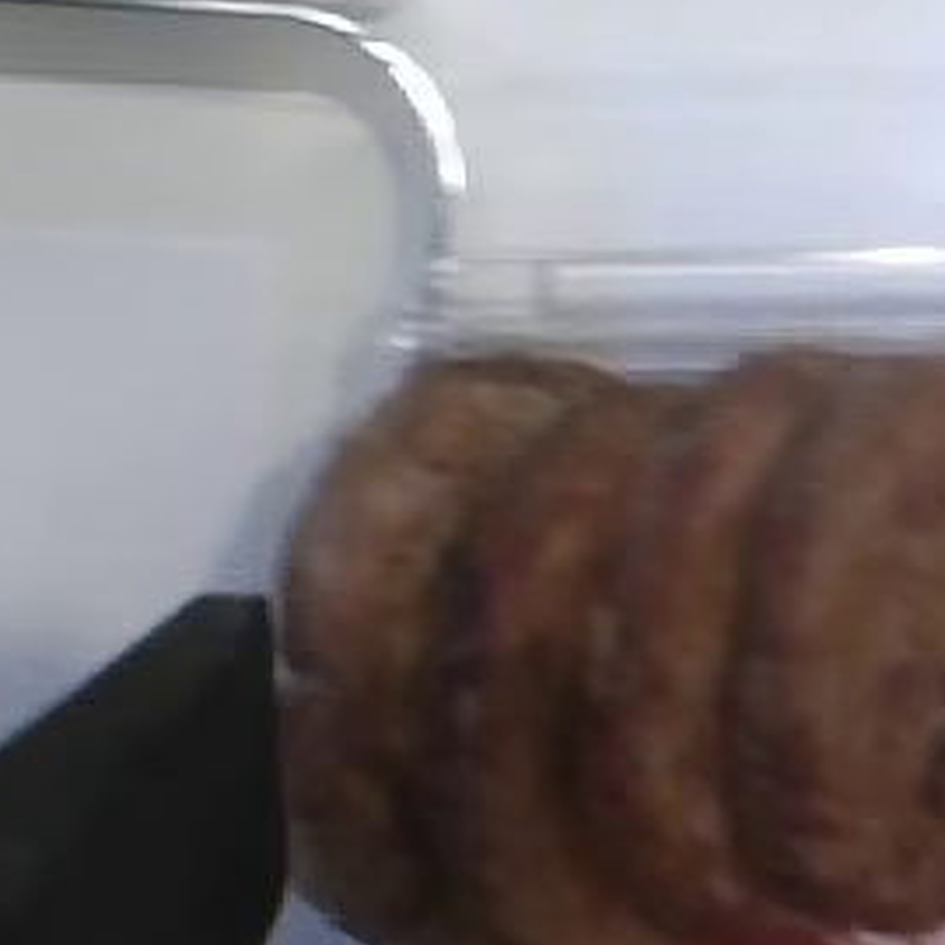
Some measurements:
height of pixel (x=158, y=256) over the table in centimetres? About 0.0 cm
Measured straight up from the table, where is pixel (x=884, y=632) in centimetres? About 6.0 cm
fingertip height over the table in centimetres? About 17.4 cm
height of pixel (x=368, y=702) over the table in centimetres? About 7.6 cm
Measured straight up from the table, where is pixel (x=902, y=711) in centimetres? About 5.6 cm
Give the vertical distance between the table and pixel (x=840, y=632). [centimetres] About 6.8 cm
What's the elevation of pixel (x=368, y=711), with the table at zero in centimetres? About 7.6 cm
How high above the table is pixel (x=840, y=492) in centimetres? About 6.6 cm
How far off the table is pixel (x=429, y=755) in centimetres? About 7.5 cm
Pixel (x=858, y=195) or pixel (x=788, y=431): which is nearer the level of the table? Pixel (x=858, y=195)
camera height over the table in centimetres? About 29.6 cm
